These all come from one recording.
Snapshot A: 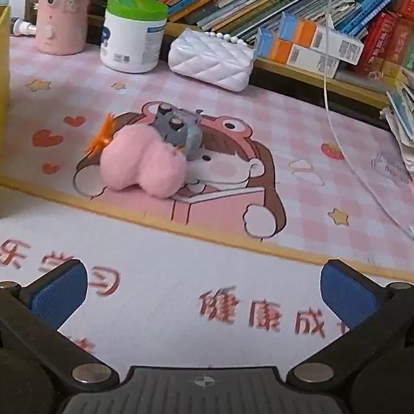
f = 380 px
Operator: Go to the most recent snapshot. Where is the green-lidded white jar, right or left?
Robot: Left.
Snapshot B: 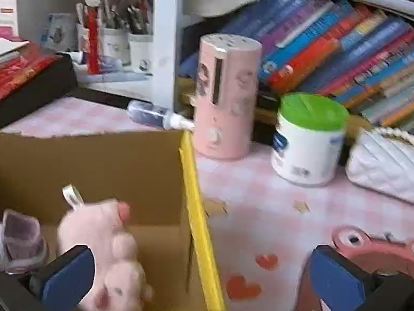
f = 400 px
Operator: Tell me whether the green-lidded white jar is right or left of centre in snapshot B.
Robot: Right.
